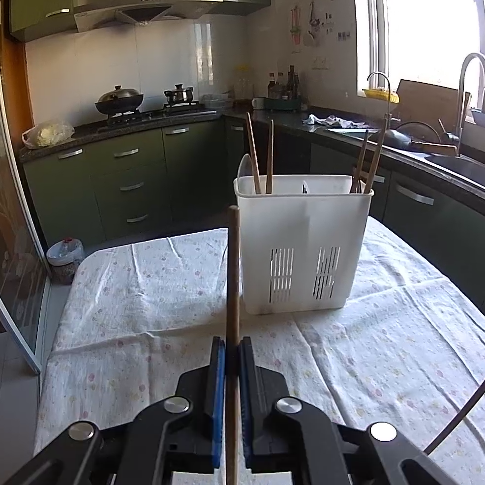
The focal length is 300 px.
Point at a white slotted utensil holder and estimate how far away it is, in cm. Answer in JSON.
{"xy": [304, 246], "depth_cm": 31.5}
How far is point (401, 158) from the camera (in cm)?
73.4
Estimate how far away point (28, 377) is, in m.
1.092
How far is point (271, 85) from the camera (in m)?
1.759
